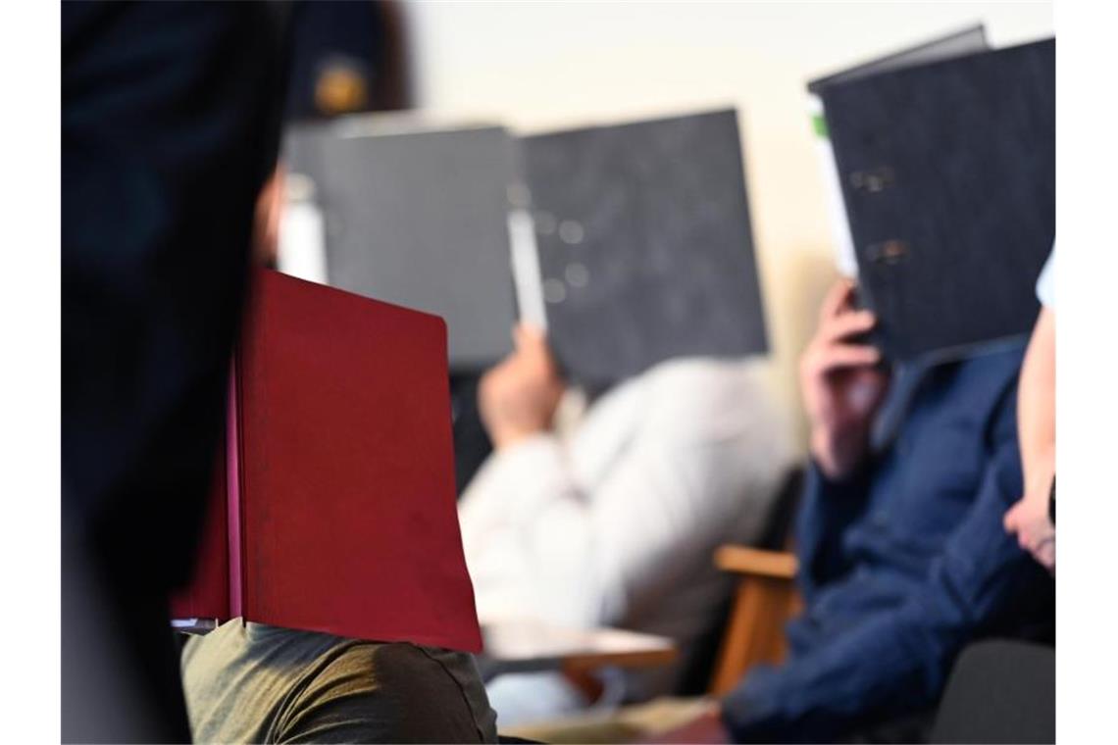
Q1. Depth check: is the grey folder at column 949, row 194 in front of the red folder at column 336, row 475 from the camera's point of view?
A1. No.

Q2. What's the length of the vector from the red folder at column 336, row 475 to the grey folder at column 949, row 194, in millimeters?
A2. 794 mm.

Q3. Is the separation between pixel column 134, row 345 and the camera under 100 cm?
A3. No.

